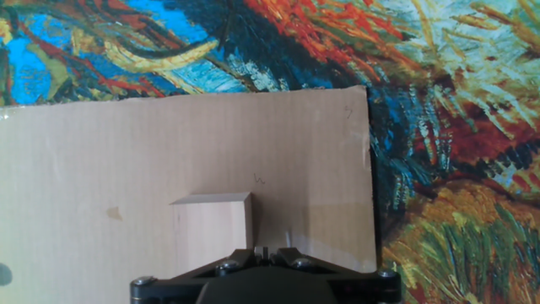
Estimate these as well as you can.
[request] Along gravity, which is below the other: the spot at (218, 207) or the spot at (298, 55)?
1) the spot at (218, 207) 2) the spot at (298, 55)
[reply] 2
